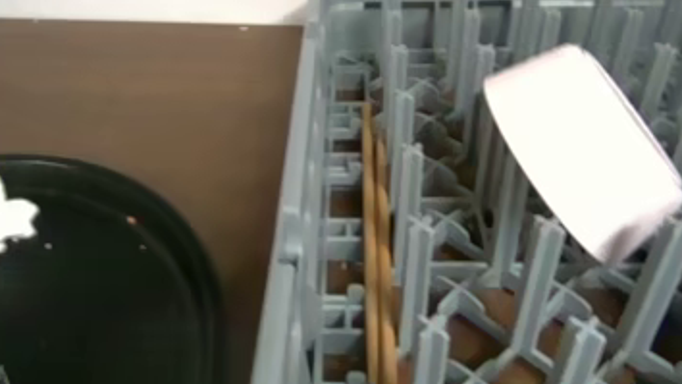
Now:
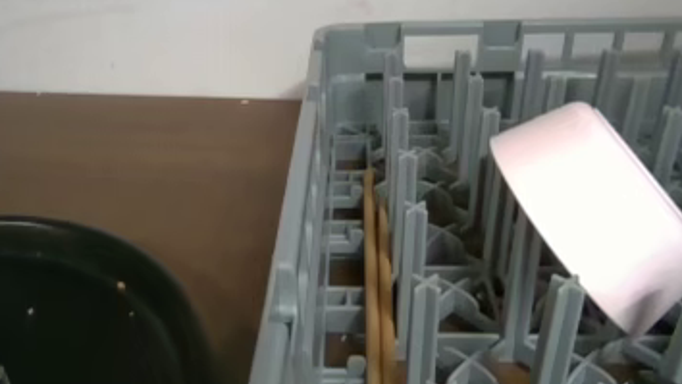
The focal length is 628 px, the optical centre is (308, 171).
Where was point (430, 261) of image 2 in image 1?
[425, 194]
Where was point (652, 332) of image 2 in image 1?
[627, 261]
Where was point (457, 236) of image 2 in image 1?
[451, 169]
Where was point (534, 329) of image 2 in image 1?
[519, 258]
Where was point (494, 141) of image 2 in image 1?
[487, 83]
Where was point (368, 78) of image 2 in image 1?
[367, 6]
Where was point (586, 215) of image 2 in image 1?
[571, 158]
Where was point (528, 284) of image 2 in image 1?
[516, 217]
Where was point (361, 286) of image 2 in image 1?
[359, 218]
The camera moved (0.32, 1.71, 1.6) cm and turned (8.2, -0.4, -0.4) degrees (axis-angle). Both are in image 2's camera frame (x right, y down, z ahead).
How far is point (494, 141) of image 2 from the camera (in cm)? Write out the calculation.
In image 1: (487, 83)
Lens distortion: small
Corrected for the turn = (487, 83) rotated by (-8.2, 0.4, 0.4) degrees = (490, 175)
Shift in y = 175 - 141 = 34 px
Pixels from centre = 175 - 171 = 4 px
Depth = (focal length * move down - pixels from centre * move ahead) / shift = (628 * 1.71 - 4 * 1.6) / 34 = (1073.88 - 6.4) / 34 = 1067.48 / 34 = 31.4 cm
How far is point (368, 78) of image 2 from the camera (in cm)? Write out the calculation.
In image 1: (367, 6)
Lens distortion: small
Corrected for the turn = (367, 6) rotated by (-8.2, 0.4, 0.4) degrees = (371, 100)
Shift in y = 100 - 78 = 22 px
Pixels from centre = 100 - 171 = -71 px
Depth = (focal length * move down - pixels from centre * move ahead) / shift = (628 * 1.71 - (-71) * 1.6) / 22 = (1073.88 - (-113.6)) / 22 = 1187.48 / 22 = 54.0 cm
